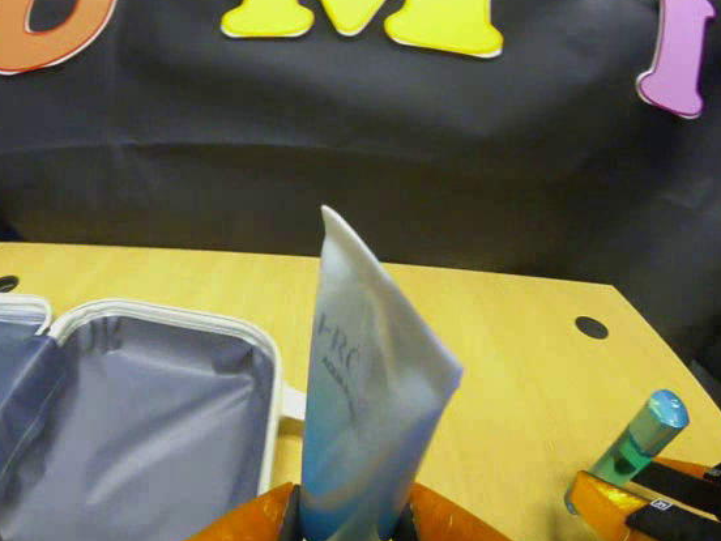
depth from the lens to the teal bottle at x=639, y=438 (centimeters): 17.5
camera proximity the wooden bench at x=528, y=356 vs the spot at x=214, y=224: wooden bench at x=528, y=356
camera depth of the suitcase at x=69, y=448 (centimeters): 23.6
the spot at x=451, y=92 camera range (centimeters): 46.2
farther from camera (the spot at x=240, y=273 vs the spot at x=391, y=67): spot at x=240, y=273
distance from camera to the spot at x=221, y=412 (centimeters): 31.0
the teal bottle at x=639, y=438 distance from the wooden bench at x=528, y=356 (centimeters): 27.0
